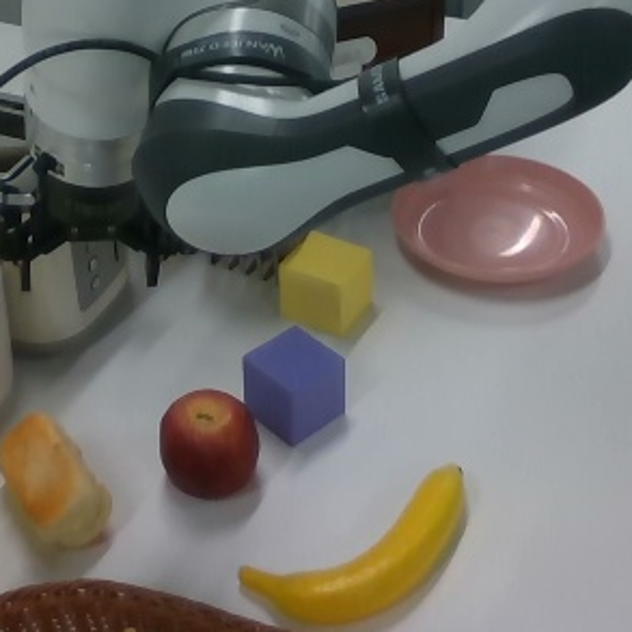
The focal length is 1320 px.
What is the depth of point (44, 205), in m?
0.87
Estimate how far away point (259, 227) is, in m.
0.67
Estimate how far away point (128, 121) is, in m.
0.76
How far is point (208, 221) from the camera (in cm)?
66.3
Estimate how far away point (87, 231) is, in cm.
89.9
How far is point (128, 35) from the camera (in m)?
0.70
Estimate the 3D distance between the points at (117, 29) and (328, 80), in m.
0.12
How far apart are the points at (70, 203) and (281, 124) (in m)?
0.23
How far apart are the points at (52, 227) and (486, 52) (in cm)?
37.8
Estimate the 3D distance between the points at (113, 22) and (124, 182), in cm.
15.6
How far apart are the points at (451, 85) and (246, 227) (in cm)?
12.8
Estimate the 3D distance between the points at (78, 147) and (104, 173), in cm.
2.9
